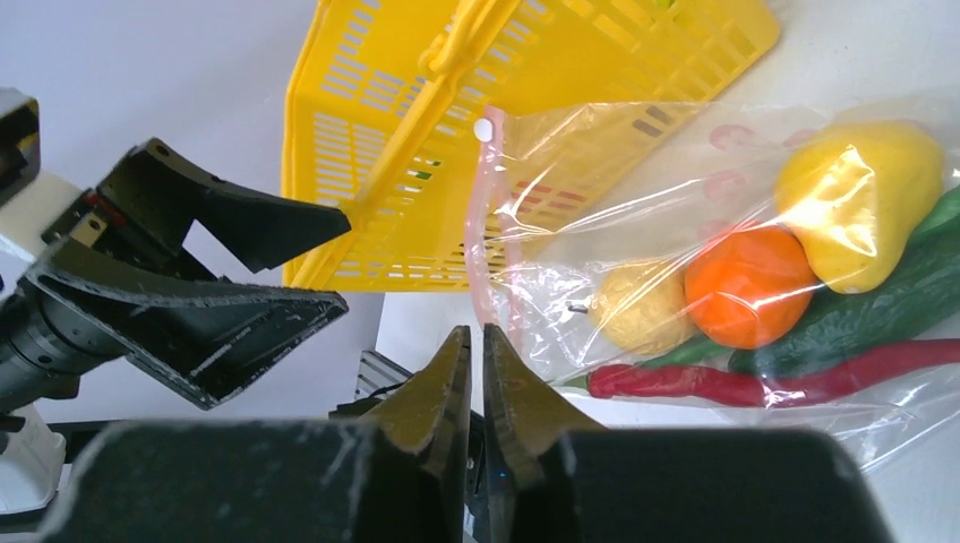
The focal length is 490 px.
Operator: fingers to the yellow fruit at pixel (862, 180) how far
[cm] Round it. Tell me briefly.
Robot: Close to 22 cm.
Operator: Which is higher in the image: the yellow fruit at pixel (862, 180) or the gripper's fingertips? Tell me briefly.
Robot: The yellow fruit at pixel (862, 180) is higher in the image.
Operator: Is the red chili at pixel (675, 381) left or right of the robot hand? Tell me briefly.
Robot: Should be right.
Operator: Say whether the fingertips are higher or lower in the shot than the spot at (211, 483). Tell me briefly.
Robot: The fingertips are higher in the shot.
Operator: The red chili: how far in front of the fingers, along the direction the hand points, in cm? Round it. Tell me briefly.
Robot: The red chili: 7 cm.
